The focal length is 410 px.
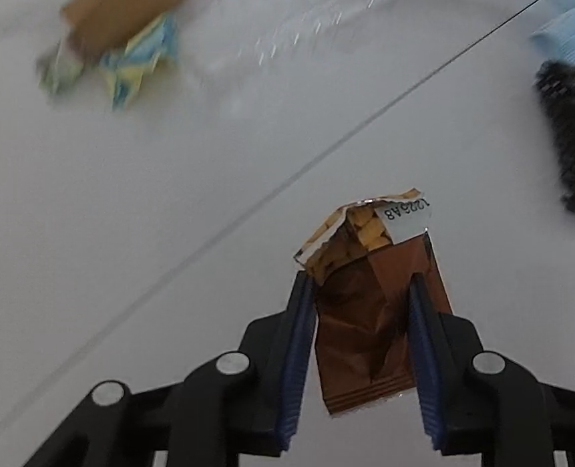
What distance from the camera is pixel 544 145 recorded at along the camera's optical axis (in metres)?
0.22

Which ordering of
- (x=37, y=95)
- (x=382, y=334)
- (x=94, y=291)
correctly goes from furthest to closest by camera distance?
1. (x=37, y=95)
2. (x=94, y=291)
3. (x=382, y=334)

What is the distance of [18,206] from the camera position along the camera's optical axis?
0.722 ft

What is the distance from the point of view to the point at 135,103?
0.771 ft

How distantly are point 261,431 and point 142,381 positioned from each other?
5.93 inches

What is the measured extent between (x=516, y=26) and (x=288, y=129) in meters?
0.20

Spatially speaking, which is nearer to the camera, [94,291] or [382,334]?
[382,334]

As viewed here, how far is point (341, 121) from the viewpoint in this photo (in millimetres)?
227

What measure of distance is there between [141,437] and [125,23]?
240mm

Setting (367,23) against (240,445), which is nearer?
(240,445)

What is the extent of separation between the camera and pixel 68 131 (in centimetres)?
23.2

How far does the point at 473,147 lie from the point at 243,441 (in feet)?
0.70

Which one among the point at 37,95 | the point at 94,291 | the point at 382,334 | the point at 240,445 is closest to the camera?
the point at 240,445

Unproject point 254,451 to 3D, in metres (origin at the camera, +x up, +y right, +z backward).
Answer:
(-0.040, -0.008, -0.069)

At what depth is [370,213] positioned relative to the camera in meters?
0.12

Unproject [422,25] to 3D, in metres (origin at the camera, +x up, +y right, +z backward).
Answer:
(0.144, 0.090, -0.247)

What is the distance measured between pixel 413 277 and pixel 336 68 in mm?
171

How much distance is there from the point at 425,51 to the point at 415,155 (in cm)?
8.1

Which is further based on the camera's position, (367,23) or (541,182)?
(367,23)

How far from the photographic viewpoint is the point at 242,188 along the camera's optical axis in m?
0.22

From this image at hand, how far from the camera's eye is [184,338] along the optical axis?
199 millimetres

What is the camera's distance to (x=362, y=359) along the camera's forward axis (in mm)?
113

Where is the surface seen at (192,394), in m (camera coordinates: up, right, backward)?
(-0.031, -0.019, -0.073)
